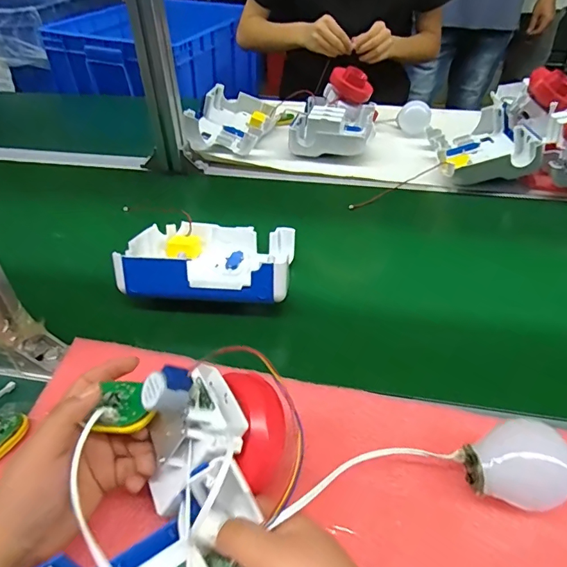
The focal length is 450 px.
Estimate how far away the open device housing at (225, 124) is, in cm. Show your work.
Edges: (183, 118), (277, 118)
Physical size ≈ 18.1 cm
Size in the image = 277 − 183 = 94 px
Depth = focal length × physical size ÷ size in the image = 450 × 18.1 ÷ 94 = 86.6 cm
